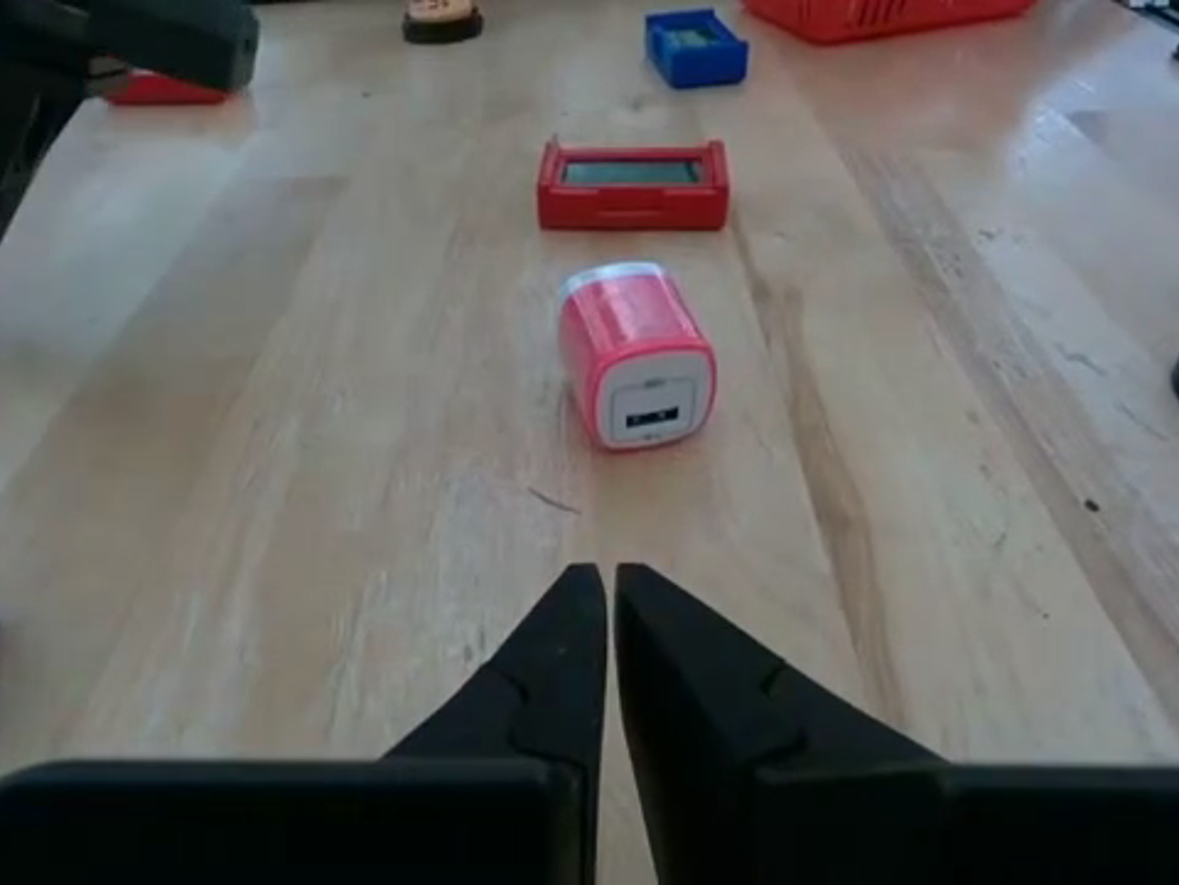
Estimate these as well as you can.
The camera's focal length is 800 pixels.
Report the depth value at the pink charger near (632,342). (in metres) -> The pink charger near (632,342) sits about 0.168 m away.
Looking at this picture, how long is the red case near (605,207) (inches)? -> It's about 2.4 in long.
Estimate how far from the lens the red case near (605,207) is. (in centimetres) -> That's 26.1 cm.
